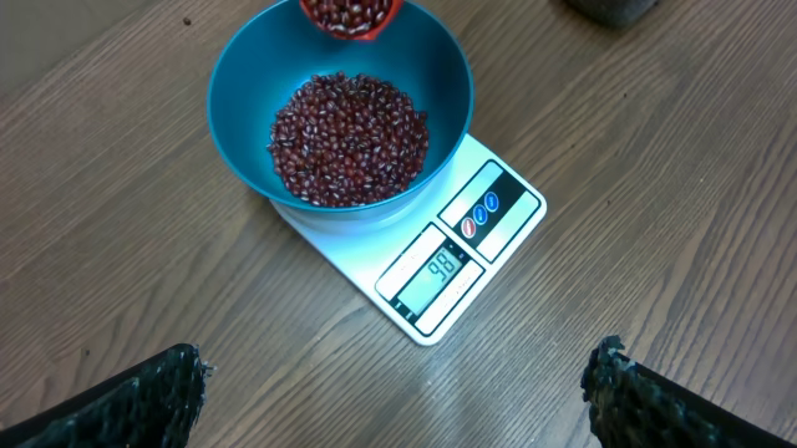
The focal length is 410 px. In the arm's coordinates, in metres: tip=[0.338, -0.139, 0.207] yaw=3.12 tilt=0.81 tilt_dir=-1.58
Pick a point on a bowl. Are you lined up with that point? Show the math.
Bowl: pixel (278, 51)
Going straight down, the gripper lands at: (403, 371)
Gap right in the image: about -0.093 m
Gap up in the image: about 0.219 m
Image right, in the arm's axes = (cos(yaw), sin(yaw)) = (cos(3.12), sin(3.12)) = (-1.000, 0.022)
Image up, in the arm's axes = (-sin(yaw), cos(yaw)) = (-0.022, -1.000)
Move = gap right * image right + gap up * image up = -0.093 * (-1.000, 0.022) + 0.219 * (-0.022, -1.000) = (0.088, -0.221) m
Target = tip + move = (0.338, -0.139) + (0.088, -0.221) = (0.426, -0.360) m
Distance to move = sqrt(0.088^2 + (-0.221)^2) = 0.238 m
Lined up (within 0.02 m)? 0.238 >= 0.02, so no
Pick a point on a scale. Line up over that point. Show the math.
Scale: pixel (421, 254)
Going straight down, the gripper lands at: (403, 371)
Gap right in the image: about 0.012 m
Gap up in the image: about 0.082 m
Image right, in the arm's axes = (cos(yaw), sin(yaw)) = (cos(3.12), sin(3.12)) = (-1.000, 0.022)
Image up, in the arm's axes = (-sin(yaw), cos(yaw)) = (-0.022, -1.000)
Move = gap right * image right + gap up * image up = 0.012 * (-1.000, 0.022) + 0.082 * (-0.022, -1.000) = (-0.014, -0.082) m
Target = tip + move = (0.338, -0.139) + (-0.014, -0.082) = (0.324, -0.221) m
Distance to move = sqrt((-0.014)^2 + (-0.082)^2) = 0.083 m
Already lined up (within 0.02 m)? 0.083 >= 0.02, so no
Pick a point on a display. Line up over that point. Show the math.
Display: pixel (441, 268)
Going straight down, the gripper lands at: (403, 371)
Gap right in the image: about 0.027 m
Gap up in the image: about 0.073 m
Image right, in the arm's axes = (cos(yaw), sin(yaw)) = (cos(3.12), sin(3.12)) = (-1.000, 0.022)
Image up, in the arm's axes = (-sin(yaw), cos(yaw)) = (-0.022, -1.000)
Move = gap right * image right + gap up * image up = 0.027 * (-1.000, 0.022) + 0.073 * (-0.022, -1.000) = (-0.029, -0.072) m
Target = tip + move = (0.338, -0.139) + (-0.029, -0.072) = (0.309, -0.211) m
Distance to move = sqrt((-0.029)^2 + (-0.072)^2) = 0.078 m
Already lined up (within 0.02 m)? 0.078 >= 0.02, so no
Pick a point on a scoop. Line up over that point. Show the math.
Scoop: pixel (366, 36)
Going straight down, the gripper lands at: (403, 371)
Gap right in the image: about -0.021 m
Gap up in the image: about 0.175 m
Image right, in the arm's axes = (cos(yaw), sin(yaw)) = (cos(3.12), sin(3.12)) = (-1.000, 0.022)
Image up, in the arm's axes = (-sin(yaw), cos(yaw)) = (-0.022, -1.000)
Move = gap right * image right + gap up * image up = -0.021 * (-1.000, 0.022) + 0.175 * (-0.022, -1.000) = (0.017, -0.175) m
Target = tip + move = (0.338, -0.139) + (0.017, -0.175) = (0.355, -0.314) m
Distance to move = sqrt(0.017^2 + (-0.175)^2) = 0.176 m
Already lined up (within 0.02 m)? 0.176 >= 0.02, so no
